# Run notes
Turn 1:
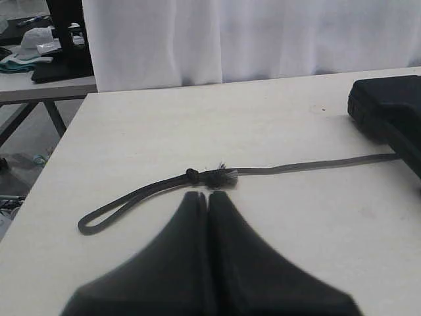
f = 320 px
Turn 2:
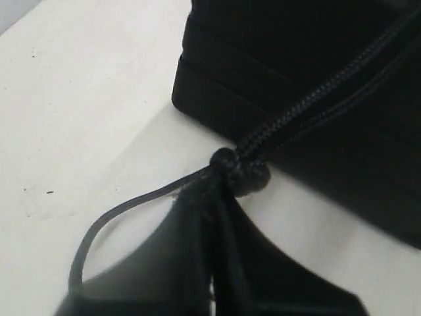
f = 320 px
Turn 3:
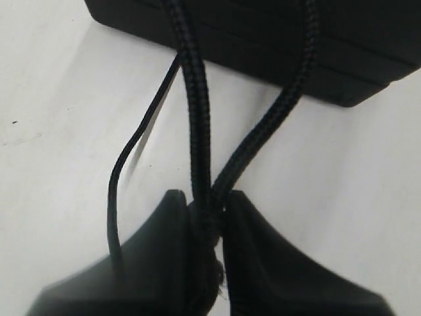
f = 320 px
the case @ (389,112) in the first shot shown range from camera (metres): 0.42
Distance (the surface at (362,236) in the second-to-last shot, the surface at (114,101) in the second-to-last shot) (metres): 0.26
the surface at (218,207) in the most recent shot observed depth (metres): 0.12
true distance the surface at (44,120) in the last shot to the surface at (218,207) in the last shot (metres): 0.27
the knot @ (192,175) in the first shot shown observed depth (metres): 0.40
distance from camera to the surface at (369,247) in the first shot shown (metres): 0.31
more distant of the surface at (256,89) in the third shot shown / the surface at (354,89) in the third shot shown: surface at (256,89) in the third shot shown
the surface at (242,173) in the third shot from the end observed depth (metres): 0.42
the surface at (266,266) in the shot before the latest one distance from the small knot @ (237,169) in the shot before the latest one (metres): 0.06
